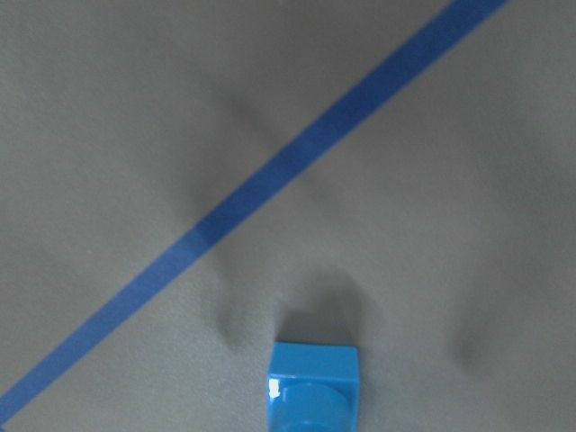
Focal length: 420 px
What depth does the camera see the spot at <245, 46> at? 13.1 centimetres
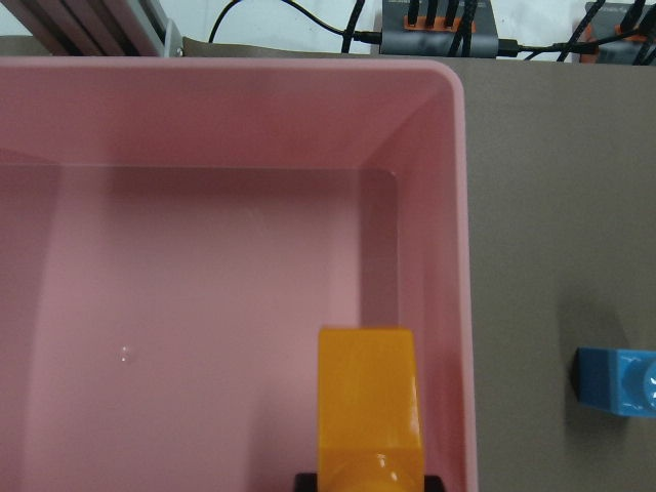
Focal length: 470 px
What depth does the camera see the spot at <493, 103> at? 29.7 centimetres
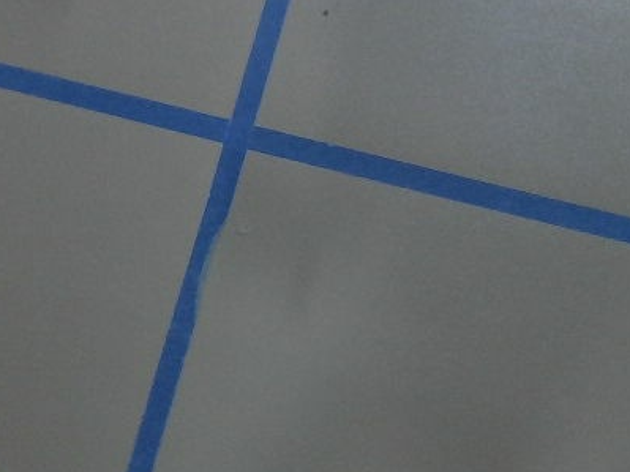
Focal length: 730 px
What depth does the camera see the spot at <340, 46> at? 29.3 centimetres
